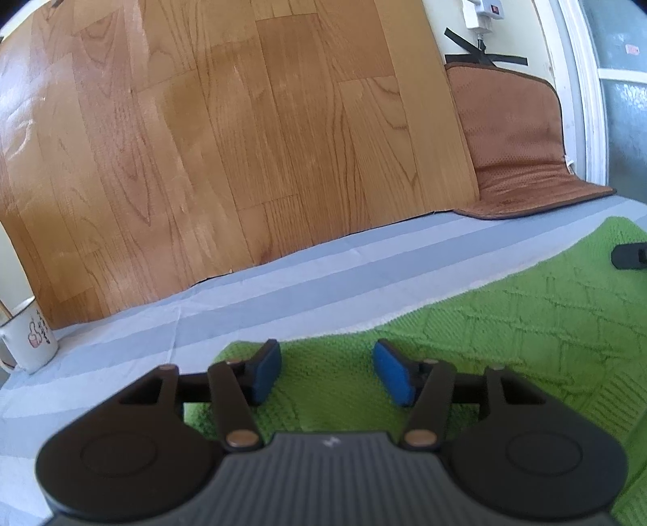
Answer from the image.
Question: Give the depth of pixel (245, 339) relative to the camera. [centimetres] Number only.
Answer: 23.5

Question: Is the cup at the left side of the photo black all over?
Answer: No, the cup is white with a small design on it.

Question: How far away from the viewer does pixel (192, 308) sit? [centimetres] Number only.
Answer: 31.0

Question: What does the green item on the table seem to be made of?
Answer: Textured knit fabric

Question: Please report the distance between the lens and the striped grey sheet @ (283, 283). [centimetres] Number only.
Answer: 31.7

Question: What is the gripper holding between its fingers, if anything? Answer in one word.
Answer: Nothing

